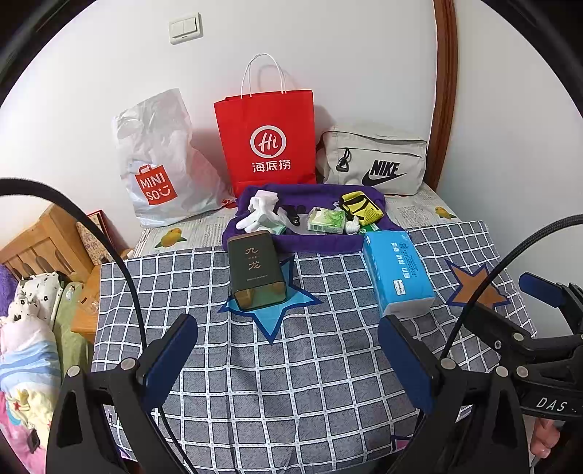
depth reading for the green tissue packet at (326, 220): 45.0cm
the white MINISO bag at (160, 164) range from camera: 39.7cm
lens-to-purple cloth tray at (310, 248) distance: 43.2cm
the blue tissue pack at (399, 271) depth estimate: 32.4cm
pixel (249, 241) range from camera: 38.4cm
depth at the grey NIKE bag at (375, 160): 52.6cm
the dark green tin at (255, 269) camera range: 34.0cm
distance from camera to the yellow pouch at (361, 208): 49.9cm
